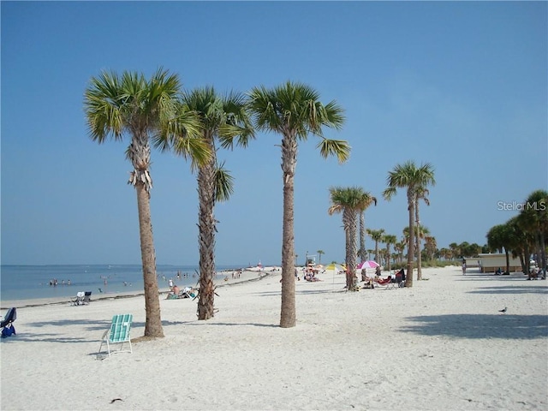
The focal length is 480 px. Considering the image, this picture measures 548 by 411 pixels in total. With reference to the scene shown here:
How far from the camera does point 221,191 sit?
17109 mm

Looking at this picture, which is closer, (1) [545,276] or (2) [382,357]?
(2) [382,357]

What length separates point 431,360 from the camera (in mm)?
8648

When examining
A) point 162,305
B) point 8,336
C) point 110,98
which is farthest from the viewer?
point 162,305

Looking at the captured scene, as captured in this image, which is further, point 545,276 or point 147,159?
point 545,276

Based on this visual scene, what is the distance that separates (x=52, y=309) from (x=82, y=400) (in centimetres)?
2363

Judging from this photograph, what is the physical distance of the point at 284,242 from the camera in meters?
14.0

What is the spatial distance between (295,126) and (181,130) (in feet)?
11.1

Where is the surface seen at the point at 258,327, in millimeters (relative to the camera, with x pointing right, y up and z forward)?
(-461, -3551, 14039)

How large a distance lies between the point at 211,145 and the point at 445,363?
1028 cm

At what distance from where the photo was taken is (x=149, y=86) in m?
12.0

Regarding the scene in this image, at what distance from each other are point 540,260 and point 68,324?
35388 millimetres

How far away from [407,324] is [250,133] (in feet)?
24.5

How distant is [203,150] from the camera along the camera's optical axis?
12.8 metres

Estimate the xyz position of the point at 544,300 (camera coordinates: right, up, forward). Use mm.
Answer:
(10020, -3541, 17891)

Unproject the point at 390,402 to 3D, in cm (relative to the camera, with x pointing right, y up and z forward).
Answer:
(153, -259, 637)

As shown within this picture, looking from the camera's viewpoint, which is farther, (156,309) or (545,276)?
(545,276)

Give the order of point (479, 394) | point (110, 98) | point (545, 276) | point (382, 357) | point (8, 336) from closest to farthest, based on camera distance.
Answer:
point (479, 394), point (382, 357), point (110, 98), point (8, 336), point (545, 276)

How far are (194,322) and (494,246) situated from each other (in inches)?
1719

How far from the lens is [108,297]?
41188 mm

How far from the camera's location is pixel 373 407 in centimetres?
621

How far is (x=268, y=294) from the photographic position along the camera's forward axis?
31.9 m

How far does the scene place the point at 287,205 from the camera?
1411 centimetres
